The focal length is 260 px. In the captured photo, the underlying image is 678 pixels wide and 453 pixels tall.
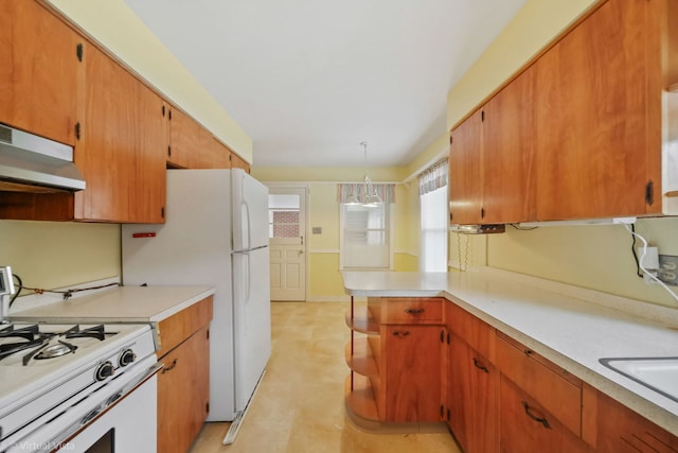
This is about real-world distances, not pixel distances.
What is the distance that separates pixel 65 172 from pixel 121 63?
0.71 m

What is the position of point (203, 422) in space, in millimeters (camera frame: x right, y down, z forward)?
(-879, 1275, 1694)

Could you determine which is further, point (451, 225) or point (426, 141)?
point (426, 141)

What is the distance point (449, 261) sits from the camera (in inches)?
116

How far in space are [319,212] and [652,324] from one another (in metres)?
4.09

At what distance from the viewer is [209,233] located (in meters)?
1.73

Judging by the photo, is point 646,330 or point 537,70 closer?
point 646,330

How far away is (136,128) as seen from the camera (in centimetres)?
147

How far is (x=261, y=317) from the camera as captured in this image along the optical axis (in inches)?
86.2

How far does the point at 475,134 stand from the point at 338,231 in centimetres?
319

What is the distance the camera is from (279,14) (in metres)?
1.42

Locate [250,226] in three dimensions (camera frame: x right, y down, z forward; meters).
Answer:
(-0.65, 0.00, 1.92)

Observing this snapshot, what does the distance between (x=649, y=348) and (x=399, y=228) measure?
4011 mm

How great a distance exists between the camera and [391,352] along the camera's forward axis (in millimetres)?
1619

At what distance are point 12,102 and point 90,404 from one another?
1042 millimetres

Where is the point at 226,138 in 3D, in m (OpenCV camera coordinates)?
(-1.13, -0.88, 2.62)

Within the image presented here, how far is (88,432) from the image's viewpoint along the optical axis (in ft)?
2.65

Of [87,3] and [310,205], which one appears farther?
[310,205]

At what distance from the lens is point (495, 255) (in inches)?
82.7

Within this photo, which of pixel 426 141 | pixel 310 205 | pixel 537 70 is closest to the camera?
pixel 537 70

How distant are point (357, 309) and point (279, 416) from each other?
0.95 meters

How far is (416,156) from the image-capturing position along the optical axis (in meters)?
4.11

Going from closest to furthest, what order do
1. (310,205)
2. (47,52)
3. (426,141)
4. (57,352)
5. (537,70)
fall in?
(57,352) → (47,52) → (537,70) → (426,141) → (310,205)
